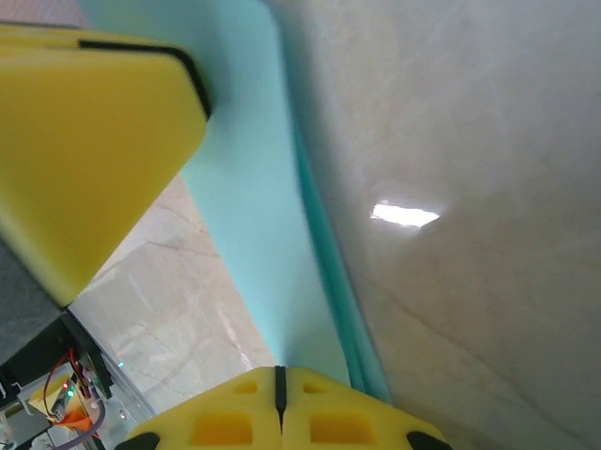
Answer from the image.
If the hand keeps moving straight where it points, how far until the fingertips are level with the layered teal paper at pixel x=247, y=177? Tell me briefly. About 0.012 metres, forward only.
From the jaws, how far left or right is the layered teal paper at pixel x=247, y=177? Reply in plain English. 0.007 metres to the left to line up with the layered teal paper at pixel x=247, y=177.
